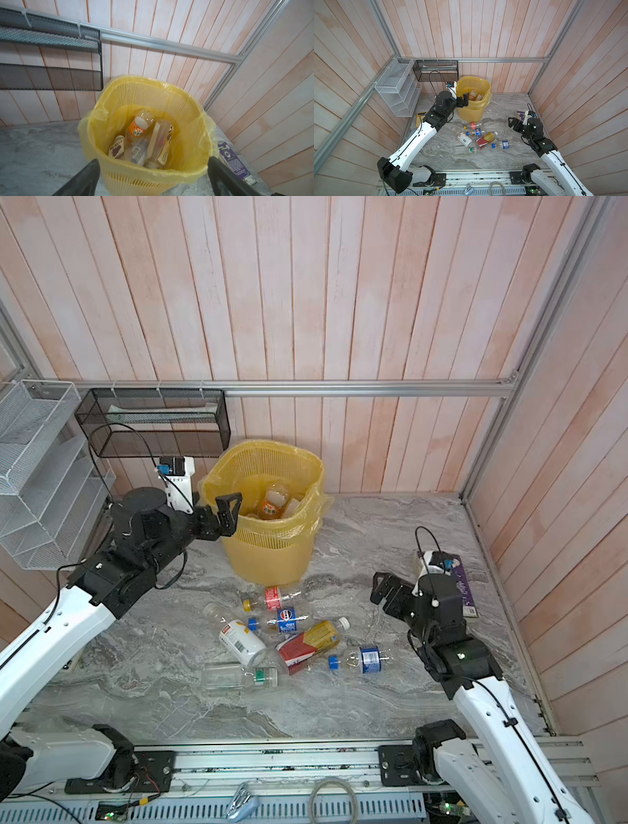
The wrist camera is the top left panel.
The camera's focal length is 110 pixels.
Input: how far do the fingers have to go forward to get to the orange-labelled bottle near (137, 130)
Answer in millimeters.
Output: Approximately 236 mm.
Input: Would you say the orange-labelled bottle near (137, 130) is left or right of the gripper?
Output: Left.
